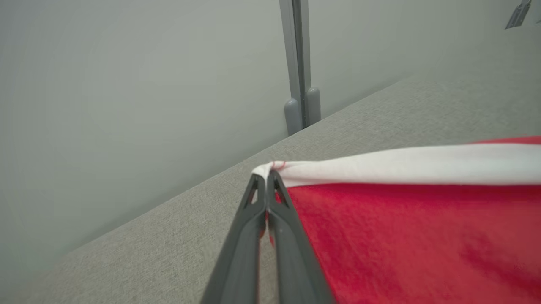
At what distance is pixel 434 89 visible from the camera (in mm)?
273

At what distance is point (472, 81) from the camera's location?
27.6cm

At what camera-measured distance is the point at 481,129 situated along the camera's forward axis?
19.9 centimetres

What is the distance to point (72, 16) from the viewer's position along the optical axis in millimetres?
230

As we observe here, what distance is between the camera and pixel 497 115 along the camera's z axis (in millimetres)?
212

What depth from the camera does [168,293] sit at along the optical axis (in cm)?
14.8

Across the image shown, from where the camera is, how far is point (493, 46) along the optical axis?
0.360m

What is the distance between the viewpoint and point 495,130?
197mm

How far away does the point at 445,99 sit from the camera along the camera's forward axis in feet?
0.818
